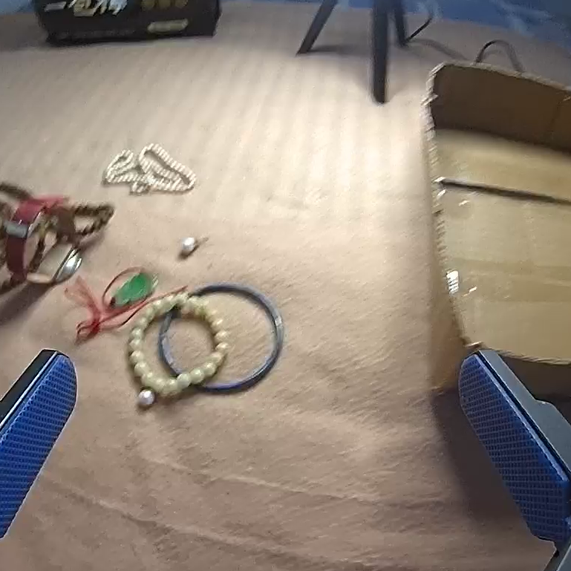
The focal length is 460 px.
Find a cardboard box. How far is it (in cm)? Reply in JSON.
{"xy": [563, 267], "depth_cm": 27.4}
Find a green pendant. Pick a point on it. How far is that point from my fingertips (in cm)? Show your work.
Where the fingertips would meet: pixel (271, 346), depth ≈ 12.9 cm
Green pendant: pixel (138, 288), depth ≈ 28.1 cm
Ahead = object depth − fingertip depth = 28.1 − 12.9 = 15.2 cm
Right of the fingertips ≈ -8.3 cm
Down from the fingertips ≈ 0.7 cm
Straight-line distance = √(ahead² + right² + down²) = √(15.2² + (-8.3)² + 0.7²) = 17.3 cm
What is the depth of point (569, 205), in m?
0.312
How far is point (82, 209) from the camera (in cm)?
32.5
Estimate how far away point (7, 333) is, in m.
0.258
